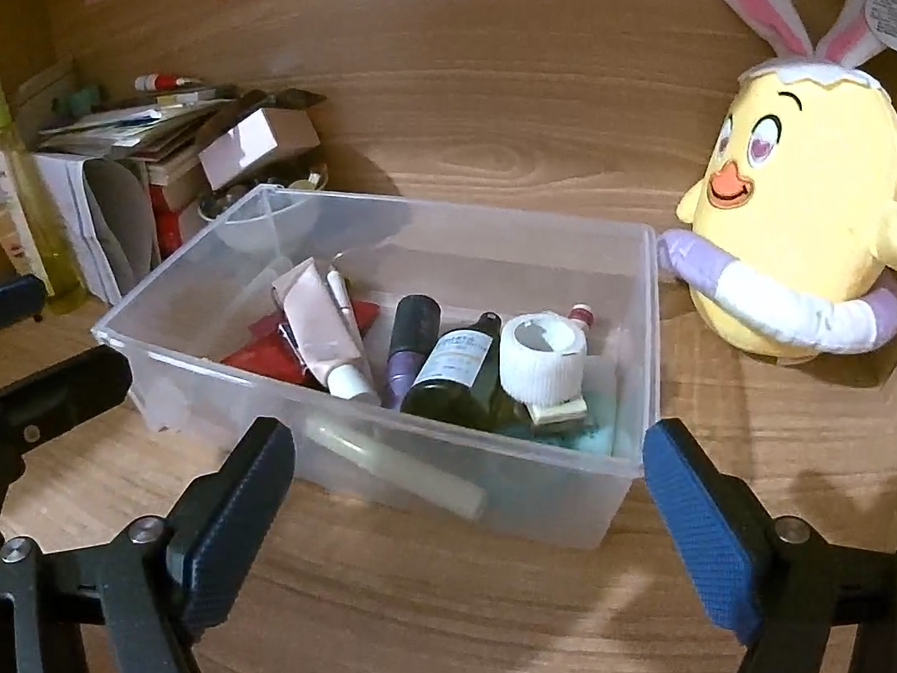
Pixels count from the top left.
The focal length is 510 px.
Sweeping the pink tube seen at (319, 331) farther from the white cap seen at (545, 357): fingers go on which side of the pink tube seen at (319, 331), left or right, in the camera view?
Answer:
right
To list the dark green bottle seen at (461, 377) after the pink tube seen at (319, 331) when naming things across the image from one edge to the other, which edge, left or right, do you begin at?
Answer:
left
